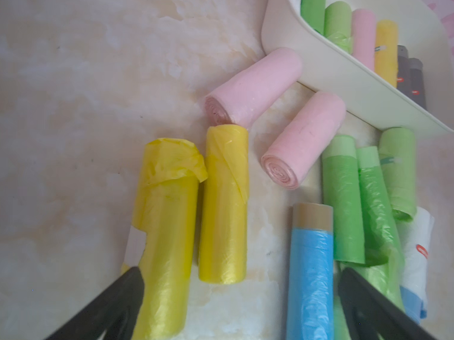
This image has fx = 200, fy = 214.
Between the shallow cream-white plastic storage box at (333, 72) and the pale green roll at (397, 146), which object is the farther one from the gripper's fingertips?
A. the shallow cream-white plastic storage box
B. the pale green roll
B
Between the yellow roll at (226, 196) and the pink roll at (293, 153), which object is the farther one from the gripper's fingertips?
A. the yellow roll
B. the pink roll
B
